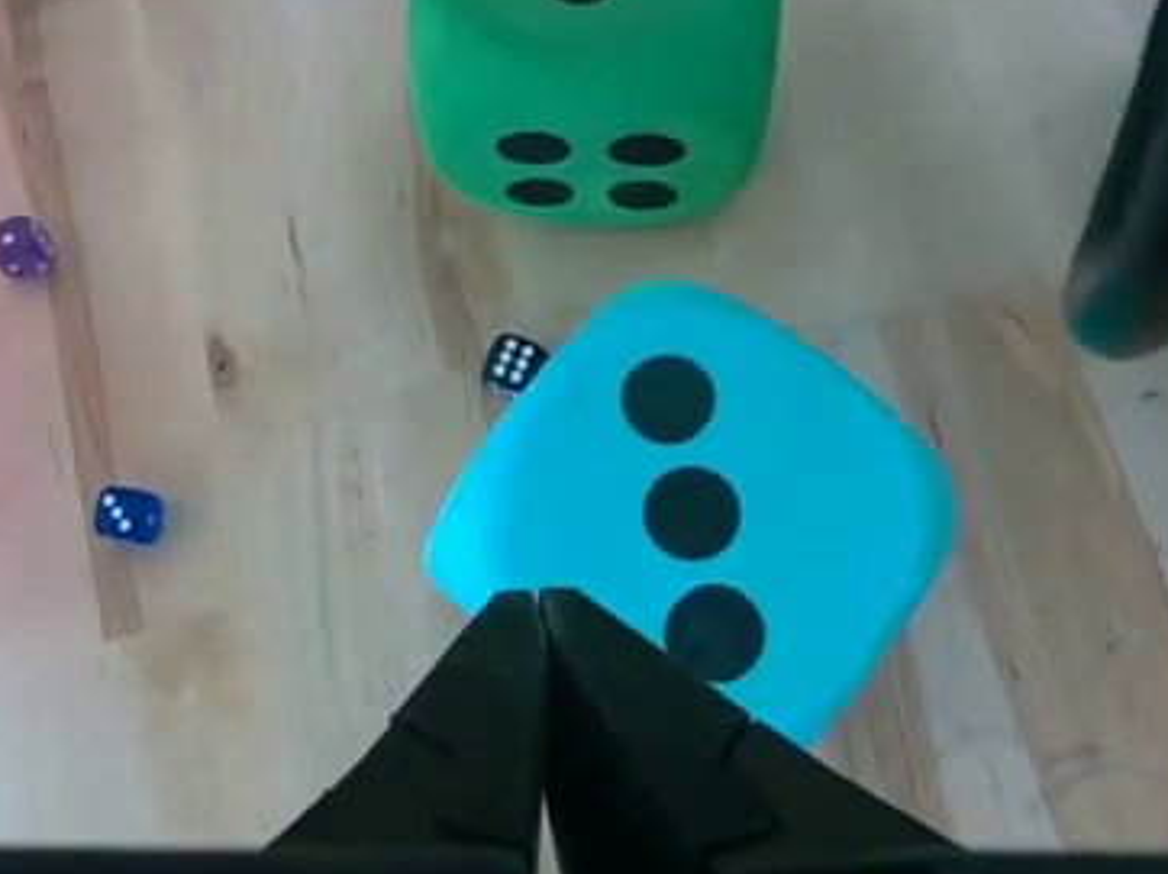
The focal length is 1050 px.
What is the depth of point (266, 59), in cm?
31.0
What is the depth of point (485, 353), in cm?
28.1
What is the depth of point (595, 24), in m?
0.210
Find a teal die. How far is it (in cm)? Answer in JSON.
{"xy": [698, 511], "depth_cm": 18.6}
